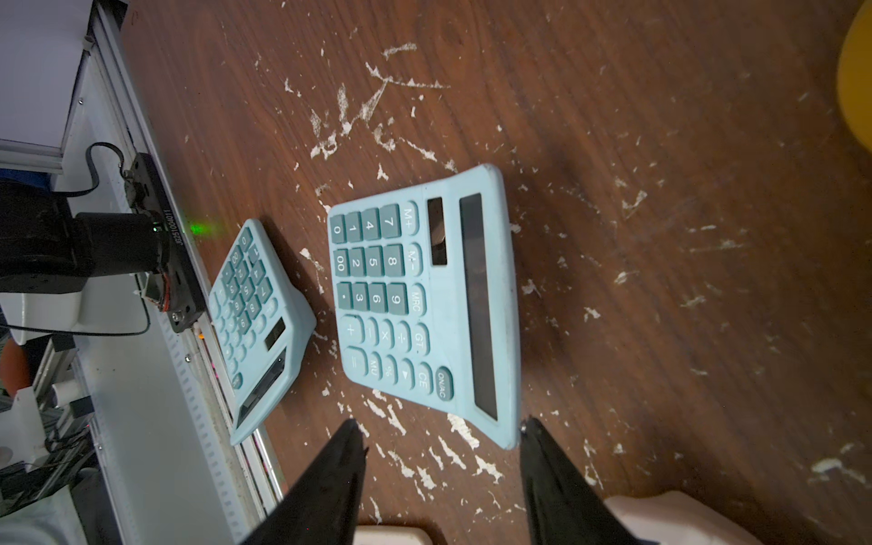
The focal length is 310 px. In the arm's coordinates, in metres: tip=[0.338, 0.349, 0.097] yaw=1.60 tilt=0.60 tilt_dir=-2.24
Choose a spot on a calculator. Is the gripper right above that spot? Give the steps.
Calculator: pixel (261, 313)
Going straight down, the gripper lands at: (490, 376)
Error right in the image ≈ -0.202 m
Error up in the image ≈ 0.000 m
Image right, in the arm's axes = (cos(yaw), sin(yaw)) = (cos(1.60), sin(1.60)) = (-0.029, 1.000)
Image up, in the arm's axes = (-sin(yaw), cos(yaw)) = (-1.000, -0.029)
Move = error right * image right + error up * image up = -0.202 * (-0.029, 1.000) + 0.000 * (-1.000, -0.029) = (0.006, -0.202) m
Target = tip + move = (0.338, 0.349) + (0.006, -0.202) = (0.344, 0.147) m
Distance to move = sqrt(0.006^2 + (-0.202)^2) = 0.202 m
Lined up (within 0.02 m)? 0.202 >= 0.02, so no
